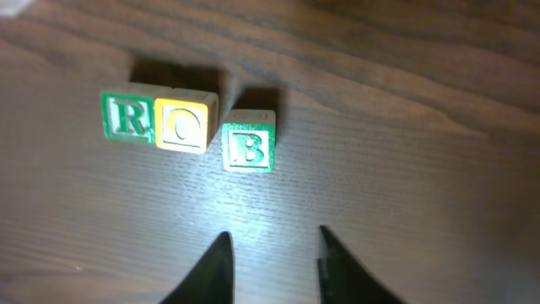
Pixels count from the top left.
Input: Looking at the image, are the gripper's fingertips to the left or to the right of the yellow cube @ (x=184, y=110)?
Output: Right
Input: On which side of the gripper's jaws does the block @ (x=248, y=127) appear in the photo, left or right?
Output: Left
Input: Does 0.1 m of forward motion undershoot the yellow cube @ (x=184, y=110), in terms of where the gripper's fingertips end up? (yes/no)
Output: No
